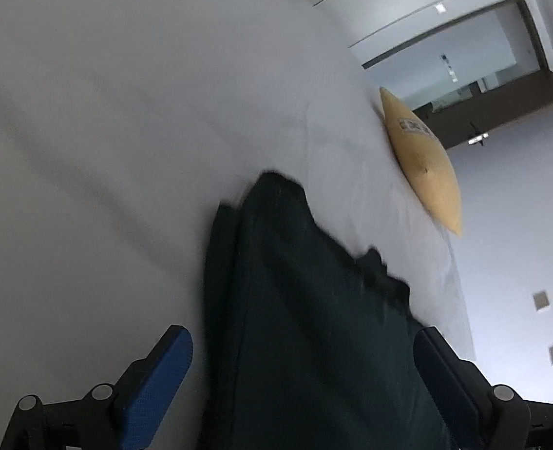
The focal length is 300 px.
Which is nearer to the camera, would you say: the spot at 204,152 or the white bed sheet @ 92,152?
white bed sheet @ 92,152
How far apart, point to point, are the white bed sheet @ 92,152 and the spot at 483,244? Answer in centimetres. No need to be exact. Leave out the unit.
236
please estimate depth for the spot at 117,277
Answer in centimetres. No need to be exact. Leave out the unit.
14
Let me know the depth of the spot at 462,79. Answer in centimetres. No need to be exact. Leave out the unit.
291
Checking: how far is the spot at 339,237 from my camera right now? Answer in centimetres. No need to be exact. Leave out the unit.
36
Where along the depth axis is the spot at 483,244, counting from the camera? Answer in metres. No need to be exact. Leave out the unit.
1.85
